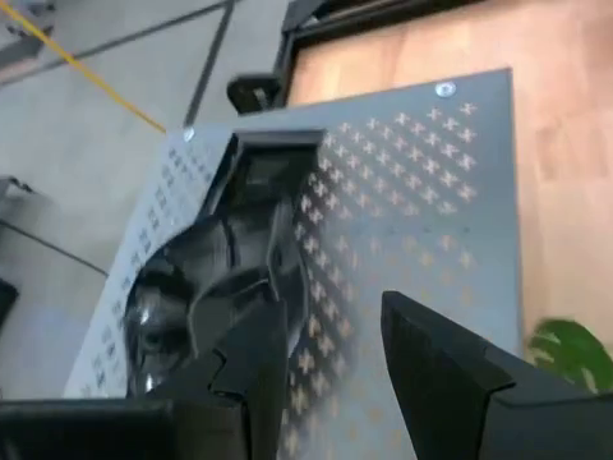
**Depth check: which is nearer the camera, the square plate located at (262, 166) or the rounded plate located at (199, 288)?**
the rounded plate

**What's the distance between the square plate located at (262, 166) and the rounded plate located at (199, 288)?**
approx. 8.9 cm

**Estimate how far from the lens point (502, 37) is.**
approx. 41.1 cm

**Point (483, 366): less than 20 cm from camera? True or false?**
true

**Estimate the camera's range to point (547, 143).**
approx. 34.3 cm

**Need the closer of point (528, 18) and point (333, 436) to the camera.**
point (333, 436)

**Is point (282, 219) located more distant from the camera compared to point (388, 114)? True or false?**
false

